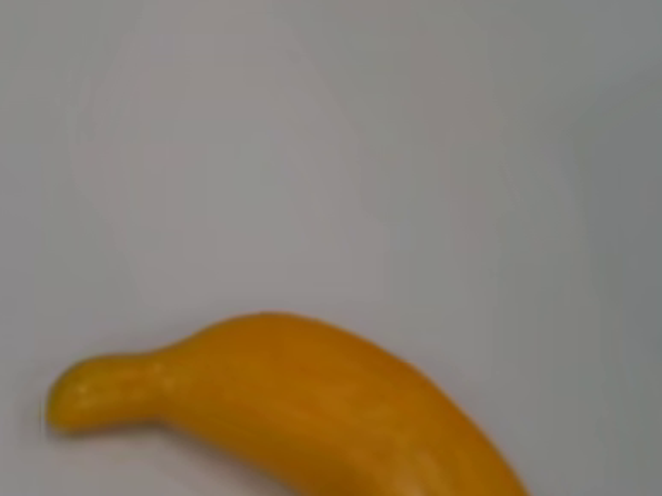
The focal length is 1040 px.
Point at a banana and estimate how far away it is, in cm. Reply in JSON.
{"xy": [284, 390], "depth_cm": 23.8}
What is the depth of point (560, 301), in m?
0.306
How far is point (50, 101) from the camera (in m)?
0.306
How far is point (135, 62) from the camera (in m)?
0.324
